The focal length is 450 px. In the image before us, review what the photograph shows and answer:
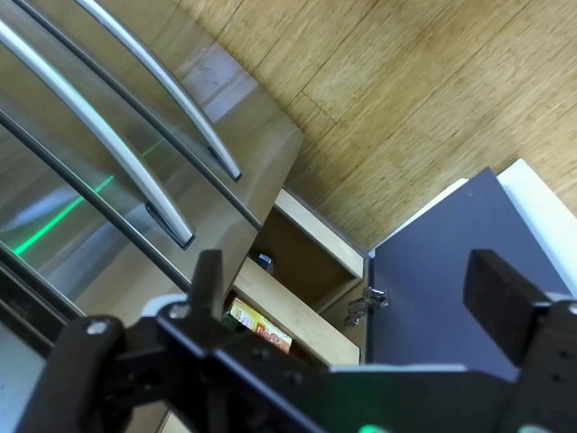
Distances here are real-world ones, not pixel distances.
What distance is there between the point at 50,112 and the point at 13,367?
1.049ft

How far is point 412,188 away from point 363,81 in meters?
0.35

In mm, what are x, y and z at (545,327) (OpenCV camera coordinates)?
(59, 26, 108)

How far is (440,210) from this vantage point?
1.25 metres

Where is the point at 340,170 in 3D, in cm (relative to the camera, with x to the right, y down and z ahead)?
(15.5, -13.9, 138.9)

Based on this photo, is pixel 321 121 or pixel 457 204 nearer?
pixel 457 204

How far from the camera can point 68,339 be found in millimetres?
100

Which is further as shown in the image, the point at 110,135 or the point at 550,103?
the point at 550,103

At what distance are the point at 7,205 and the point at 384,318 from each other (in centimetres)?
81.9

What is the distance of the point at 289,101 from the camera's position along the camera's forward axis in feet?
4.32

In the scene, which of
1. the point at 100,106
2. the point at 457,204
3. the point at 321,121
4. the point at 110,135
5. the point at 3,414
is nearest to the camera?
the point at 3,414

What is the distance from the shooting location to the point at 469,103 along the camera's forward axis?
4.118 ft

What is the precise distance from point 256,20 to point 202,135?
1.992 feet

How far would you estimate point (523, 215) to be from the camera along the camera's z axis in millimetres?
970

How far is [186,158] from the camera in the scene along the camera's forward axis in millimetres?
732

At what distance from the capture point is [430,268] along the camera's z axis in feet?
3.47

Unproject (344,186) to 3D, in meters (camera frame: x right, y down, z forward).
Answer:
(0.171, -0.093, 1.410)

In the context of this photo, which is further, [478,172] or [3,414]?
[478,172]

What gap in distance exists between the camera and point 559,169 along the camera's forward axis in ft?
4.26

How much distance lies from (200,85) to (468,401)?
1045 millimetres

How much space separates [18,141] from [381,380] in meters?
0.53

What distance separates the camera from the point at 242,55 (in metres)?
1.28

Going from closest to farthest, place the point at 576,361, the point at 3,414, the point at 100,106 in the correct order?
the point at 576,361 < the point at 3,414 < the point at 100,106
